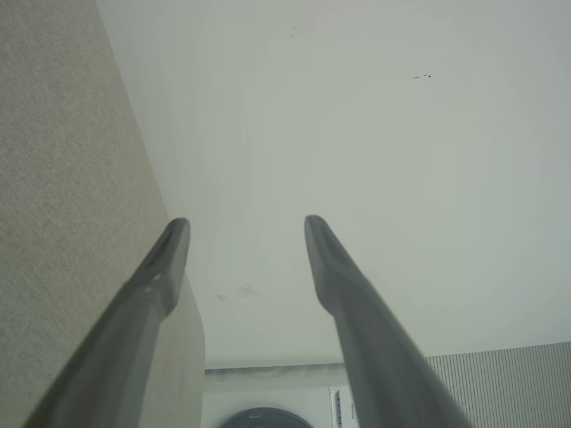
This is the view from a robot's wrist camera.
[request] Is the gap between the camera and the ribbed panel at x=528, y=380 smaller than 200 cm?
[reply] yes
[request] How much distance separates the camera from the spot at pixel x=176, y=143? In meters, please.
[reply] About 0.592 m from the camera.
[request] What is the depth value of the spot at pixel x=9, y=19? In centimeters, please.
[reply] Around 15.3 cm.
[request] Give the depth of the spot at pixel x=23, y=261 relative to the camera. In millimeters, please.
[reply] Maybe 160 mm.
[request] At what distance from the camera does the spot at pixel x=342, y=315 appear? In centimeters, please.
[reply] It's roughly 7.6 cm from the lens.
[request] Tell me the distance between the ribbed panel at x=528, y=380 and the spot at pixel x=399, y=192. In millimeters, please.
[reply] That's roughly 1052 mm.
